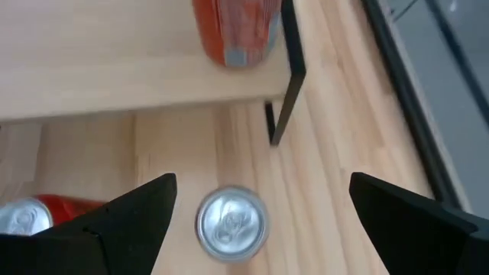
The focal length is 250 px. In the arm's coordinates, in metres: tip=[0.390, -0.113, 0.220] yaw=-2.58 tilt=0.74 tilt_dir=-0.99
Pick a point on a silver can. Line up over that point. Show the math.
Silver can: pixel (231, 221)
Spot straight below the gripper: (256, 209)
Error right in the picture: about -0.020 m
Error up in the picture: about -0.010 m
Picture right, in the arm's axes = (cos(yaw), sin(yaw)) = (cos(-2.58), sin(-2.58)) = (-0.846, -0.533)
Picture up, in the arm's axes = (-sin(yaw), cos(yaw)) = (0.533, -0.846)
Move = error right * picture right + error up * picture up = -0.020 * (-0.846, -0.533) + (-0.010) * (0.533, -0.846) = (0.012, 0.019) m
Target = tip + move = (0.390, -0.113) + (0.012, 0.019) = (0.402, -0.094) m
Distance to move = sqrt(0.012^2 + 0.019^2) = 0.022 m
Lined up to begin with (within 0.02 m)? 0.022 >= 0.02, so no
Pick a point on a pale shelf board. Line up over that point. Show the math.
Pale shelf board: pixel (99, 56)
Spot straight below the gripper: (256, 209)
Error right in the picture: about -0.145 m
Error up in the picture: about 0.135 m
Picture right, in the arm's axes = (cos(yaw), sin(yaw)) = (cos(-2.58), sin(-2.58)) = (-0.846, -0.533)
Picture up, in the arm's axes = (-sin(yaw), cos(yaw)) = (0.533, -0.846)
Move = error right * picture right + error up * picture up = -0.145 * (-0.846, -0.533) + 0.135 * (0.533, -0.846) = (0.195, -0.037) m
Target = tip + move = (0.390, -0.113) + (0.195, -0.037) = (0.585, -0.150) m
Distance to move = sqrt(0.195^2 + (-0.037)^2) = 0.198 m
Lined up to begin with (within 0.02 m)? 0.198 >= 0.02, so no
